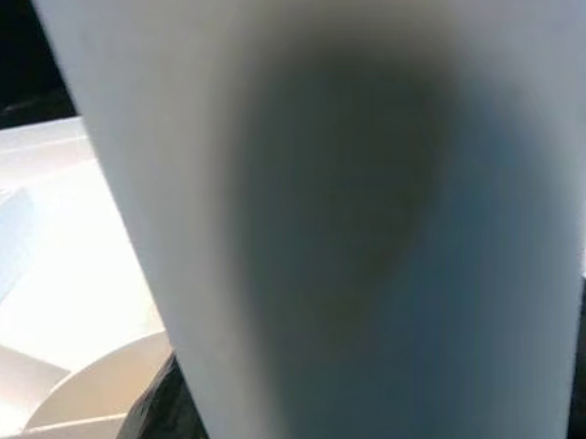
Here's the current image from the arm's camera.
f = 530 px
Is the leg at (339, 214) nearer than 2 cm to the camera or not? Reply YES or NO.
Answer:
NO
From the camera, how far is the spot at pixel (173, 404)?
Answer:
about 6.4 cm
What's the distance to the spot at pixel (456, 113) from the camera position?
Answer:
about 4.5 cm
